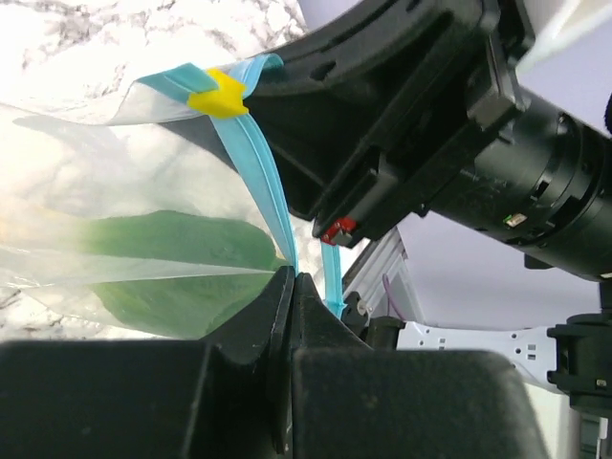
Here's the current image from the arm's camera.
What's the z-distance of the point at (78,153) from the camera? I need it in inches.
Roughly 12.7 inches
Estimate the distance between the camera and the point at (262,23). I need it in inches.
Roughly 22.2 inches
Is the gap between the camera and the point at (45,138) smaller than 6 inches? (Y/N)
N
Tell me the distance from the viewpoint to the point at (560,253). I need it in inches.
Roughly 5.9 inches
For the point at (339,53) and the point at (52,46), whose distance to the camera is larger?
The point at (52,46)
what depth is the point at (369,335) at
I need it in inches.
Roughly 22.3 inches
